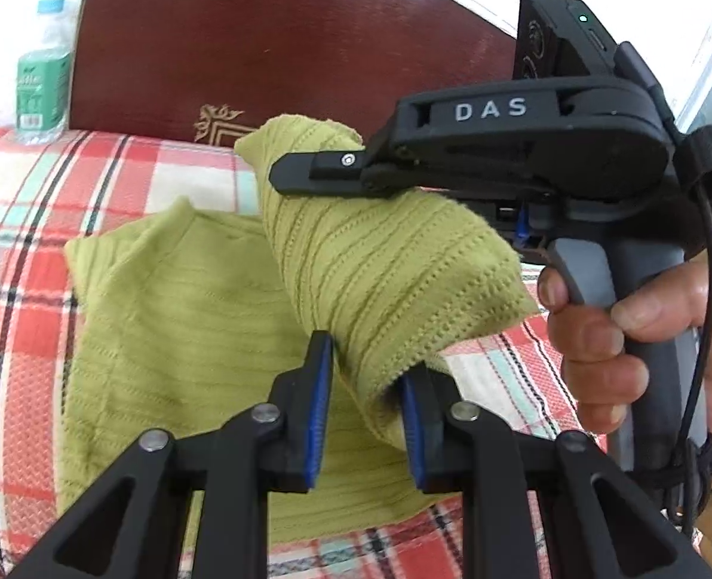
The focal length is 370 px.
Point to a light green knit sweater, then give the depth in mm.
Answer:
(186,330), 192 mm

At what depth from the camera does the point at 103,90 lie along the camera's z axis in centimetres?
28.9

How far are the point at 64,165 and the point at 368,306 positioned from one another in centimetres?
34.9

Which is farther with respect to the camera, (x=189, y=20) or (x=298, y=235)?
(x=189, y=20)

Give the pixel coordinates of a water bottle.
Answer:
(41, 73)

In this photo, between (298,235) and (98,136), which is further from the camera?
(98,136)

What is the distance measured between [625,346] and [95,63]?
48.4 centimetres

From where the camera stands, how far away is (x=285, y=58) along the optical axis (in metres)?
0.331

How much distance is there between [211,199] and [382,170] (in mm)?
243

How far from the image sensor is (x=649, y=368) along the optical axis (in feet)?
0.314

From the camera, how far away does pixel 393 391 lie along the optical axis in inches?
4.31

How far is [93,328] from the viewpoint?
0.157 meters

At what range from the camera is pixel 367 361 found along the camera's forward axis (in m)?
0.113

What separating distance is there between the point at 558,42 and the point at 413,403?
0.148 meters

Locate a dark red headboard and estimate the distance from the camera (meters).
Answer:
(270, 25), 0.298 meters

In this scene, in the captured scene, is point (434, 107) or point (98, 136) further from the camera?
point (98, 136)

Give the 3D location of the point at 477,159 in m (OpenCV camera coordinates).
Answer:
(0.036, -0.038, 0.100)

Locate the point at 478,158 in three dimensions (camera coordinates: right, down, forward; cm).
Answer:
(3.6, -3.8, 9.9)

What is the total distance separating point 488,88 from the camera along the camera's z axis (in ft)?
0.292

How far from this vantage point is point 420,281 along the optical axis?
0.110 metres
